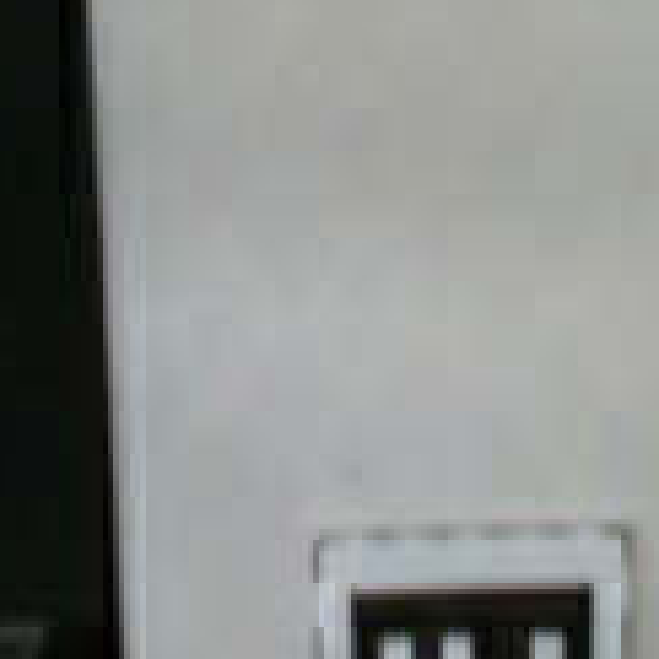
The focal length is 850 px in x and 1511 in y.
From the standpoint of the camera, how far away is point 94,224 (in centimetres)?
23.7

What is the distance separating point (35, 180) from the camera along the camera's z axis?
23.6cm

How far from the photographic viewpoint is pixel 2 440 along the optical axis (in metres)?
0.248

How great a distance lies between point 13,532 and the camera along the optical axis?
0.252 meters

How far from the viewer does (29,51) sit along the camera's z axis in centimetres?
23.0

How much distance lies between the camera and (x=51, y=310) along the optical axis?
24.2cm
